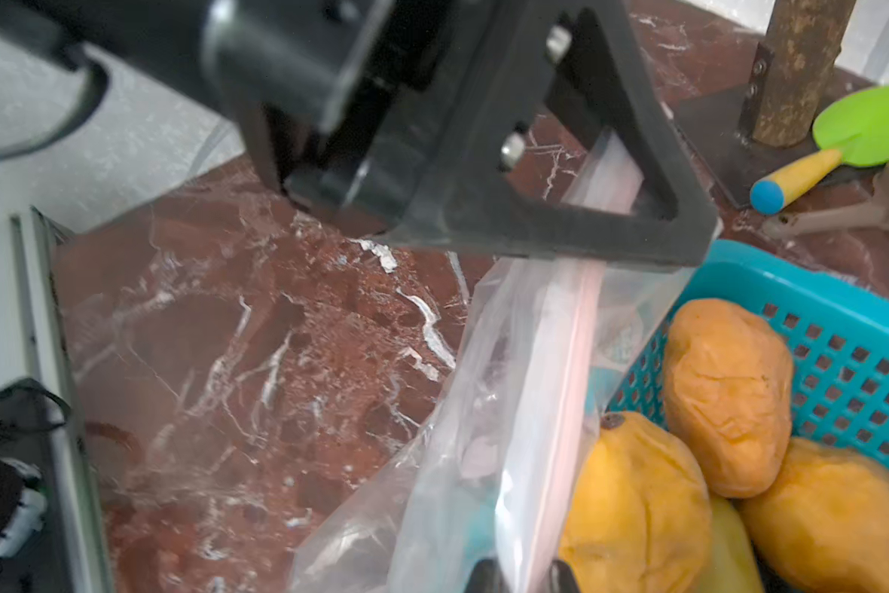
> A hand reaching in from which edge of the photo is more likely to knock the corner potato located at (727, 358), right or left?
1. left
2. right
2.
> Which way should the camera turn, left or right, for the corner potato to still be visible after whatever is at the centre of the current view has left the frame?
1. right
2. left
1.
